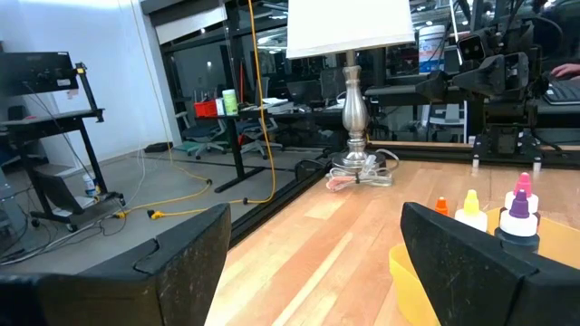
Is point (120, 66) nearer the camera than the bottles at (507, 215) is? Write "n/a" for anything that's not in the picture.
No
If I drew a straight line from point (16, 33) to point (343, 168), how long would it be?
3.91 m
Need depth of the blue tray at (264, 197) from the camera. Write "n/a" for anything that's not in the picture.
n/a
